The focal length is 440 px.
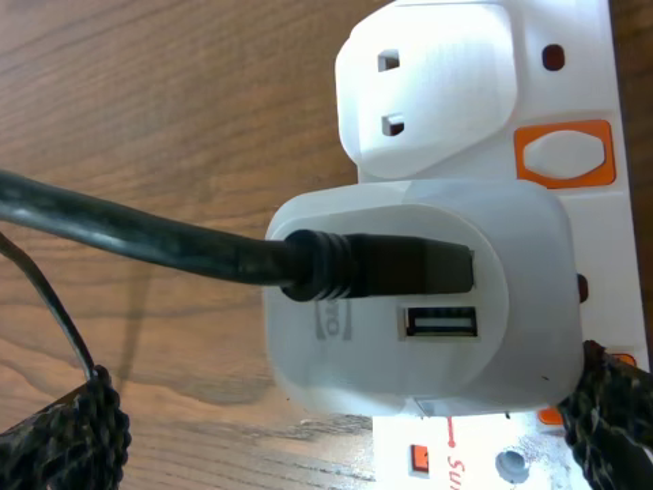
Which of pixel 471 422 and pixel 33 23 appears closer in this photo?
pixel 471 422

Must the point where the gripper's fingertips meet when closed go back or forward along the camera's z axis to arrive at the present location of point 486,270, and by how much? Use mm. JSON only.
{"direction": "back", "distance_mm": 18}

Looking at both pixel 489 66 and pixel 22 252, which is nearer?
pixel 489 66

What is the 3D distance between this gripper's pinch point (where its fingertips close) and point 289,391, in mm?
9

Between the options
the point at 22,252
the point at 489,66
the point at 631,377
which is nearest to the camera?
the point at 631,377

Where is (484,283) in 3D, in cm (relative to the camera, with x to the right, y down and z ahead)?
(2.8, 0.7, 7.7)

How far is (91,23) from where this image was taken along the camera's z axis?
9.26 inches

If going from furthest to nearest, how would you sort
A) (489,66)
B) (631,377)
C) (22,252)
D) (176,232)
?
1. (22,252)
2. (489,66)
3. (631,377)
4. (176,232)

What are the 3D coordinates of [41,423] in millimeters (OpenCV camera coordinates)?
(-48, 30, 73)

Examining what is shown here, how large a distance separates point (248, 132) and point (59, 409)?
0.128m

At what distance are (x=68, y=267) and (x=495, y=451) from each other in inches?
8.89

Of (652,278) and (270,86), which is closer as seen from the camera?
(652,278)

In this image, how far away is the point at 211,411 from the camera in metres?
0.184

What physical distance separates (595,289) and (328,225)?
2.51 inches

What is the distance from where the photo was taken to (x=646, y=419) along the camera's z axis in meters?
0.070

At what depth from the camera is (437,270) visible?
2.63 inches

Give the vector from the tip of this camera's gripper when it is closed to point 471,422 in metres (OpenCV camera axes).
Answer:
(0.036, 0.010, 0.014)

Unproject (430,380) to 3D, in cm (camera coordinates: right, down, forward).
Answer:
(1.9, 2.5, 8.1)

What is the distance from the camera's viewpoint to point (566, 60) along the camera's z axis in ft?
0.342

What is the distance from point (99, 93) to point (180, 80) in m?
0.060

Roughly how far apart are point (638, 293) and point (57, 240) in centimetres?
26.3

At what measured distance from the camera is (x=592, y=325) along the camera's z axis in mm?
101

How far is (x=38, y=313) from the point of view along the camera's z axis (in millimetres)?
249

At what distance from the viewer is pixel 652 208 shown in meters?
0.114

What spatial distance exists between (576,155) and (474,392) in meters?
0.062

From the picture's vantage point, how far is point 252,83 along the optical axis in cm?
18.0

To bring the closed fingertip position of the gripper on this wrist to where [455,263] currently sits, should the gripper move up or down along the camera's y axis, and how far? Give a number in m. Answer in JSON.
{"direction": "up", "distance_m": 0.031}
